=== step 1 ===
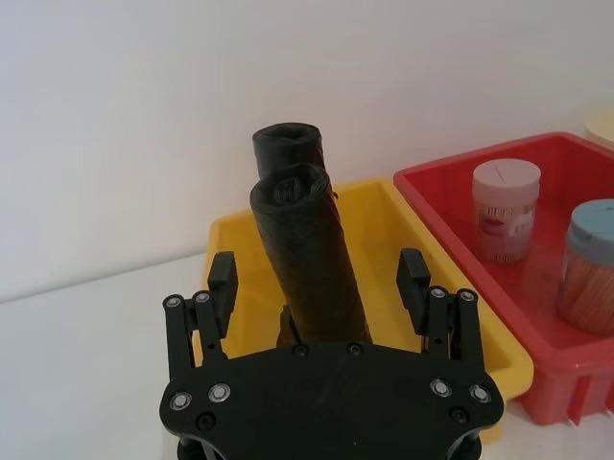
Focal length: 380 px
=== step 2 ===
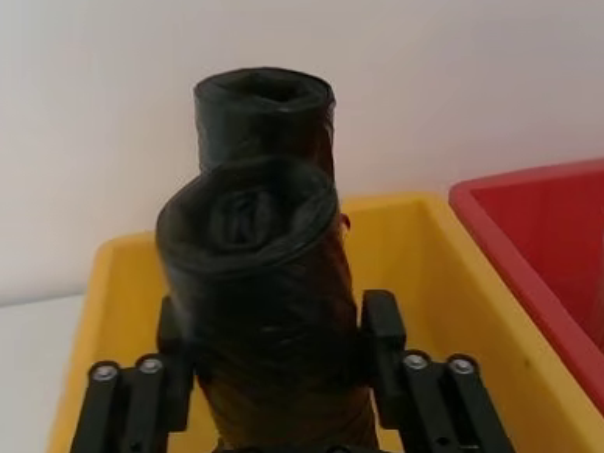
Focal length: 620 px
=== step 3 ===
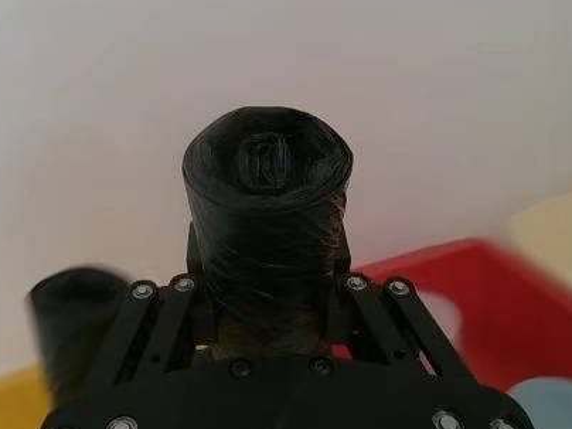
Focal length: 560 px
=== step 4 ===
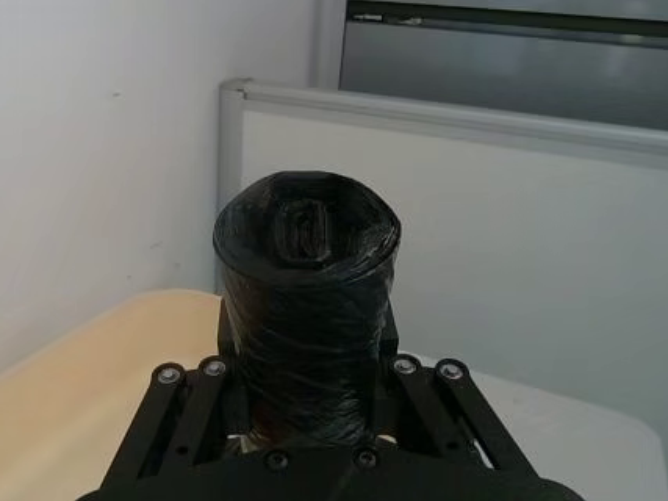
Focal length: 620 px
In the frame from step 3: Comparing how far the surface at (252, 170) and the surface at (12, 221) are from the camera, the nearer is the surface at (252, 170).
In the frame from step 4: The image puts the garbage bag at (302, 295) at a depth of 14 cm.
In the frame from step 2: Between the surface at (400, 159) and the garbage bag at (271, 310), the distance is 29 cm.
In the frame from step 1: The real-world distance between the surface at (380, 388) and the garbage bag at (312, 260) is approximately 9 cm.
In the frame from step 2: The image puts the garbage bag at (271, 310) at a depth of 15 cm.
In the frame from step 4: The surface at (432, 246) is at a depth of 76 cm.
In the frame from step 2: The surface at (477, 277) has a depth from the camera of 29 cm.
